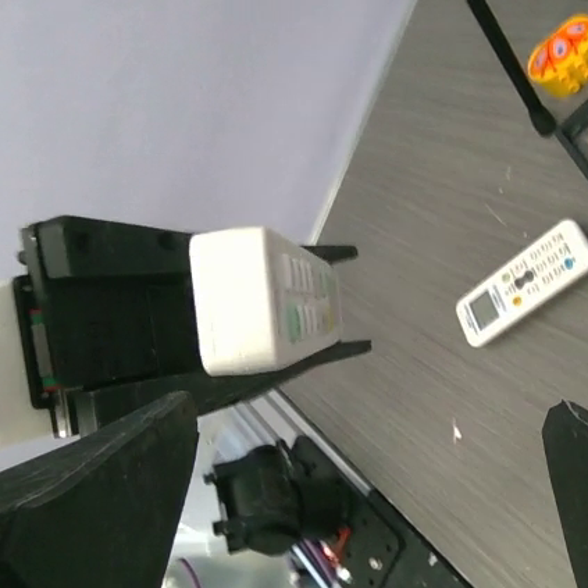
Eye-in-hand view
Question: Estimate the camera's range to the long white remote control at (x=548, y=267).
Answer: It's 19.2 inches away.

